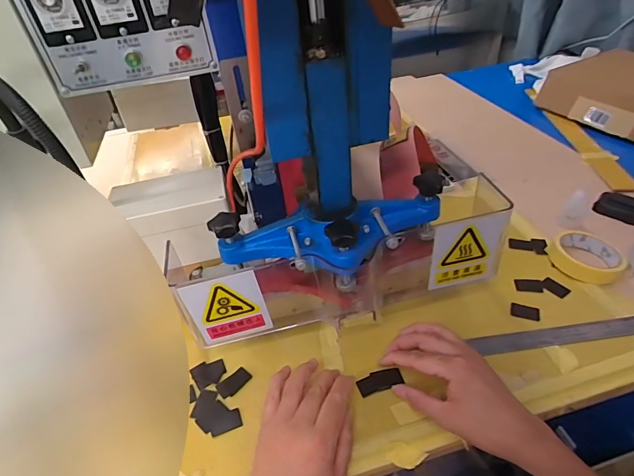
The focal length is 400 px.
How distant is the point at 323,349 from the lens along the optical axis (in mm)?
516

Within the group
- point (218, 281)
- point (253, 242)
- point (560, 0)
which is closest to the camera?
point (218, 281)

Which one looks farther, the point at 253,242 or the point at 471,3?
the point at 471,3

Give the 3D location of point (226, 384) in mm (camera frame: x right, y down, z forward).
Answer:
(-112, 181, 489)

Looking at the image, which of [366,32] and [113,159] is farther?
[113,159]

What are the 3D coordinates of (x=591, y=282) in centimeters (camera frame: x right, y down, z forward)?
(38.2, 6.1, 55.1)

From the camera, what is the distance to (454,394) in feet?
1.321

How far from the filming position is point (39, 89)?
0.487 m

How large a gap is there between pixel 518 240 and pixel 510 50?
107.8cm

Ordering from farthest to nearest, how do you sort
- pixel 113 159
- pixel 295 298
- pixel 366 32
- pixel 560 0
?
pixel 560 0 > pixel 113 159 > pixel 295 298 > pixel 366 32

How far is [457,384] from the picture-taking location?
1.317ft

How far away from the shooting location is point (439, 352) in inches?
17.34

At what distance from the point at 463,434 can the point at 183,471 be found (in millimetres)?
291

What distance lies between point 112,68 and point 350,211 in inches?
13.79

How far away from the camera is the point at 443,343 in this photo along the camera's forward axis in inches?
17.55

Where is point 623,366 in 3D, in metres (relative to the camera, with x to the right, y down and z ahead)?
(0.355, 0.149, 0.458)

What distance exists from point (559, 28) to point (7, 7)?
1.372m

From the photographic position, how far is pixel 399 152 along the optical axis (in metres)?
0.594

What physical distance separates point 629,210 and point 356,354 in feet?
1.730

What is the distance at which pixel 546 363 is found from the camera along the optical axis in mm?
467

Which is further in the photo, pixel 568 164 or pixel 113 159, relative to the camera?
pixel 113 159

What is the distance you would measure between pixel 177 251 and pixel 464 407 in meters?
0.379

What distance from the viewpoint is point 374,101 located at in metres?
0.371
